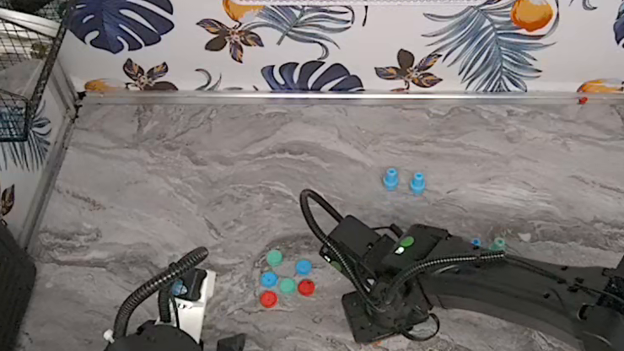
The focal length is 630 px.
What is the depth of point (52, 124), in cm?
123.1
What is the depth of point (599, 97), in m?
1.282
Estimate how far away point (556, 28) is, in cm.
115.4
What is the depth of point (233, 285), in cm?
98.5
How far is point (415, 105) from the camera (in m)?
1.270
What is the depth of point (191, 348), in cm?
52.0
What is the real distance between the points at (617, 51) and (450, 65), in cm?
31.4
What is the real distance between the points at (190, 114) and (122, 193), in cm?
21.1
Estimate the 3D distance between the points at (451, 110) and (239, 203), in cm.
45.1
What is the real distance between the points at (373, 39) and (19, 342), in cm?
77.4
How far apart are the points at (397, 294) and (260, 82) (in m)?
0.728
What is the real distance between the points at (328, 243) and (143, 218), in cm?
47.3
